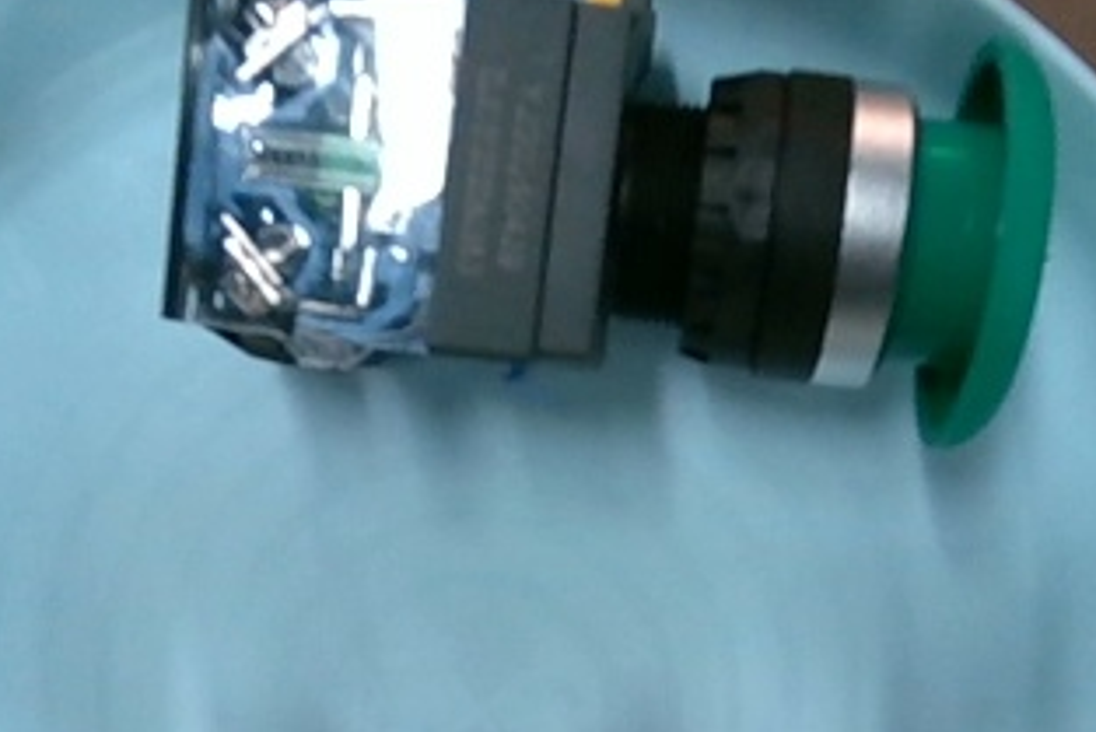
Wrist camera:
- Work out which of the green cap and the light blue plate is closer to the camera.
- the green cap
